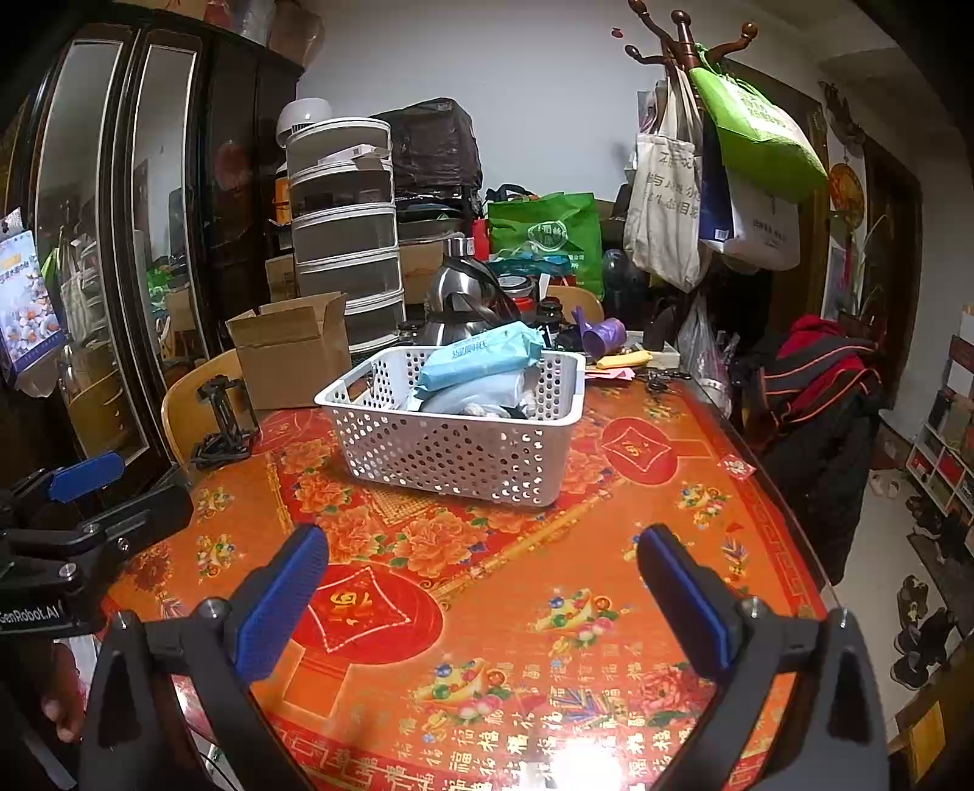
Q1. What's your best estimate of how long the light-blue tissue pack is?
A1. 145 millimeters

Q2. Tell me the distance from the viewpoint to the light-blue tissue pack.
A2. 407 millimeters

Q3. How far would I have to move to get from the white perforated basket located at column 495, row 460 to the light-blue tissue pack located at column 509, row 347 in a straight line?
A3. 124 millimeters

